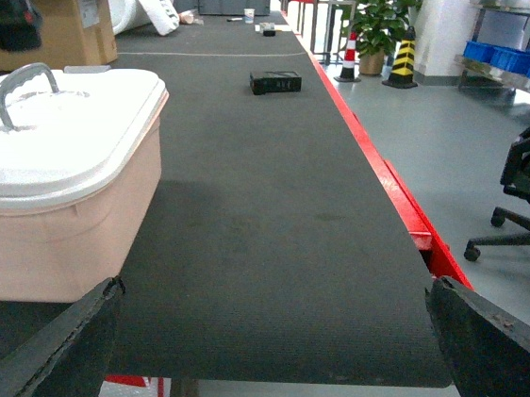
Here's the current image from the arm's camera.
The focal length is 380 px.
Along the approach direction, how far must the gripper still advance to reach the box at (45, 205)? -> Along where the gripper points, the separation between its tips and the box at (45, 205) is 0.161 m.
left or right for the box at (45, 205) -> The box at (45, 205) is positioned to the gripper's left.
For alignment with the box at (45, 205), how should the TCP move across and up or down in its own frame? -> To line the gripper up with the box at (45, 205) in its own frame, it should move 0.154 m left and 0.070 m down.
